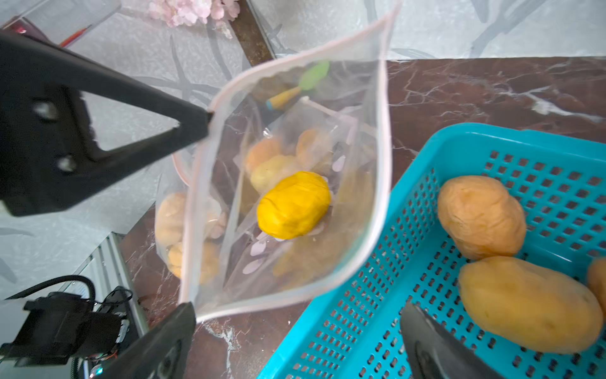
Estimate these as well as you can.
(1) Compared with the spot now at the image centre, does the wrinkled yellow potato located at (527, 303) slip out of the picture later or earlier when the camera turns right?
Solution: later
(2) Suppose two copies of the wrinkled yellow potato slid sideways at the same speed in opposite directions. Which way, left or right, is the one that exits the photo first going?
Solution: right
